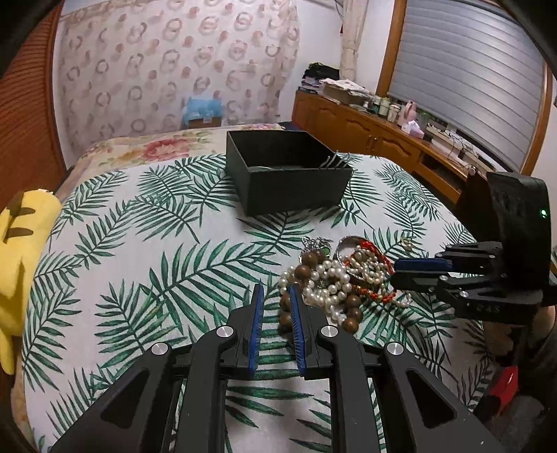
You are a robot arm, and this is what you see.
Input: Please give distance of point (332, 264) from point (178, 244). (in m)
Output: around 0.144 m
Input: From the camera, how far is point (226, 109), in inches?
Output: around 69.8 in
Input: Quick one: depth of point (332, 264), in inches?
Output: around 6.9 in
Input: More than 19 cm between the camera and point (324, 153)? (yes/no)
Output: yes
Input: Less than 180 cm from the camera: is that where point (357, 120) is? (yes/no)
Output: yes
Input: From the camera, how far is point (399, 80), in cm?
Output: around 130.5 cm
